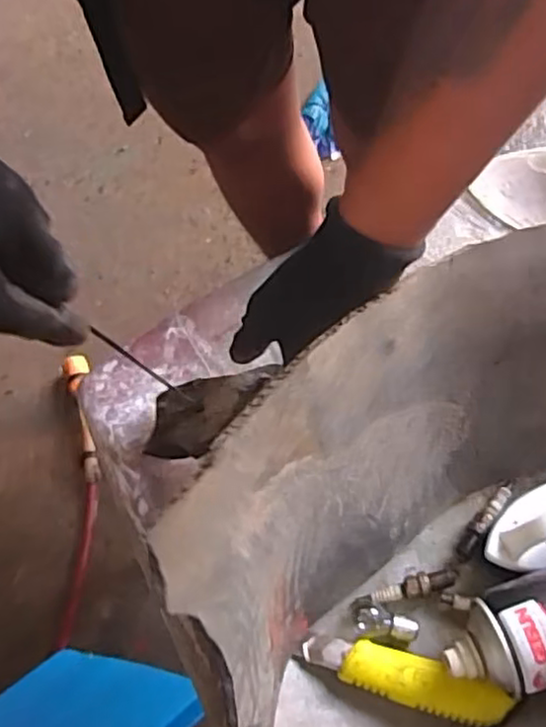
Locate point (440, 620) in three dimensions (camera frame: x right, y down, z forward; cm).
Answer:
(11.8, 18.2, 46.0)

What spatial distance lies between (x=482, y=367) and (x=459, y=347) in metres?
0.026

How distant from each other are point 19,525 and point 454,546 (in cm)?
69.2

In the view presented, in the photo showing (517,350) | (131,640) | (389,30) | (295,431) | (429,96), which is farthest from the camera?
(131,640)

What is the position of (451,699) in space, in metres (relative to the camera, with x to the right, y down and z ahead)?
(0.114, 0.216, 0.415)

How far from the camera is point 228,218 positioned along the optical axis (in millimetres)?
1127

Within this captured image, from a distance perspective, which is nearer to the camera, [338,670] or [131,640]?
[338,670]

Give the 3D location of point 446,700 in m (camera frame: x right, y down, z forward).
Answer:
(0.111, 0.216, 0.415)

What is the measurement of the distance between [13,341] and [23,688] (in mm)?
515

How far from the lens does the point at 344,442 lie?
407mm

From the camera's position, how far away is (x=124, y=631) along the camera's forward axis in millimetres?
878

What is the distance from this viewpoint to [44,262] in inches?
12.66

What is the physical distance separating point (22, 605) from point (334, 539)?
647 mm

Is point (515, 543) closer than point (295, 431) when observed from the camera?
No

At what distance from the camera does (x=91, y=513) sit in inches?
37.53

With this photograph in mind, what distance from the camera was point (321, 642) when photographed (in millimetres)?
454

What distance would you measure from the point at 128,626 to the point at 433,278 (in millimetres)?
667

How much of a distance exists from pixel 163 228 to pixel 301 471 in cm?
85.4

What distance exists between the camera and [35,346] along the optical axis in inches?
41.65

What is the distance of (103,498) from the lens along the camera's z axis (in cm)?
95.5

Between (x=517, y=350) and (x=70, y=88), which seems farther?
(x=70, y=88)

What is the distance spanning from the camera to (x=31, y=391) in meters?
1.041

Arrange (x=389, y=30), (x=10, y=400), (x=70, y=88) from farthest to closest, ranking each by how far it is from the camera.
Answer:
(x=70, y=88) → (x=10, y=400) → (x=389, y=30)
